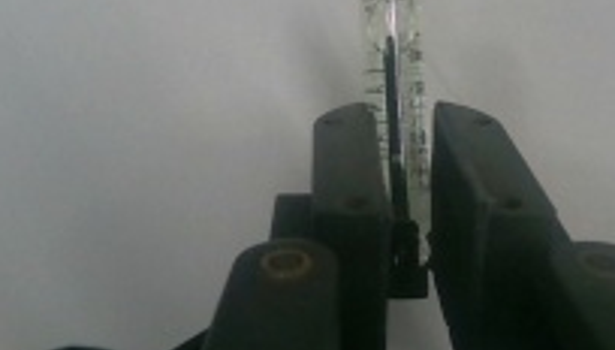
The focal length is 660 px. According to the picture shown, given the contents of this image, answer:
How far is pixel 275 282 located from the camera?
2.70 inches

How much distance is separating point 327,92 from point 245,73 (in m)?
0.019

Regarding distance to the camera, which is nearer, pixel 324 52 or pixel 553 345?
pixel 553 345

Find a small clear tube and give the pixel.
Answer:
(393, 49)

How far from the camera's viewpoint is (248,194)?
0.138 metres

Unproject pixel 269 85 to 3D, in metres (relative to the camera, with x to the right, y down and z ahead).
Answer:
(-0.008, -0.019, 0.142)

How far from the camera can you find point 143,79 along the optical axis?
0.147m

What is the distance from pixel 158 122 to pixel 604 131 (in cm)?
9.4

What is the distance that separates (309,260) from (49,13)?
11.2cm

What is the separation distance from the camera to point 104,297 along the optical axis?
0.139 meters

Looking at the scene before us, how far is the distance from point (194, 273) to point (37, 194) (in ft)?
0.129

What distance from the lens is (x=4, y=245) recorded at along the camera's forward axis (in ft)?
0.472

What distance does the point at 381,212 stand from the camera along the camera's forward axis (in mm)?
76

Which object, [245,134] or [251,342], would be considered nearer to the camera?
[251,342]

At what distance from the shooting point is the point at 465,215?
80 mm

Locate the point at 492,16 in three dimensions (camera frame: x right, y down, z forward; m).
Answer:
(0.040, -0.034, 0.138)

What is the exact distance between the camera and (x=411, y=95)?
9.6 centimetres

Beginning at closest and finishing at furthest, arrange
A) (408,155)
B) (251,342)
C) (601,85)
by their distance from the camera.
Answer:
(251,342), (408,155), (601,85)
